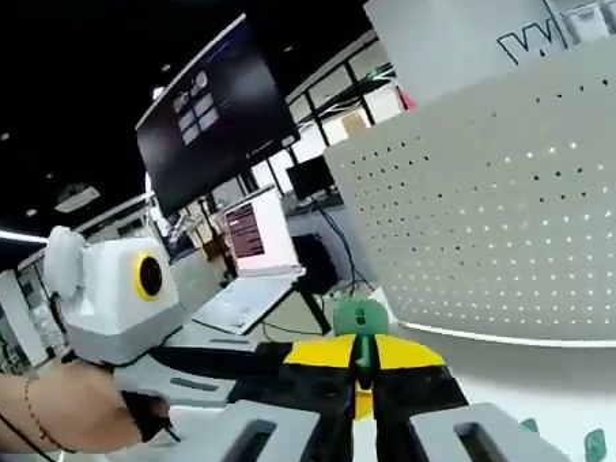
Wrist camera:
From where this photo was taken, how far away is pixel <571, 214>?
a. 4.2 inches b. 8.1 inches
b. 8.1 inches
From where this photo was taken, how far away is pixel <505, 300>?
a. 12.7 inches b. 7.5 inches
a. 12.7 inches
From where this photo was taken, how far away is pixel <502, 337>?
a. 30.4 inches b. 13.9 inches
b. 13.9 inches
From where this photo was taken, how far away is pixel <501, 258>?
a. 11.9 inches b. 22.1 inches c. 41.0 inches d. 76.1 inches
a. 11.9 inches
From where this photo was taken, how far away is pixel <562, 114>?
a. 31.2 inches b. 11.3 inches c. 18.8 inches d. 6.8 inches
d. 6.8 inches
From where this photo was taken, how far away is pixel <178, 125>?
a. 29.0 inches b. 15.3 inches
a. 29.0 inches
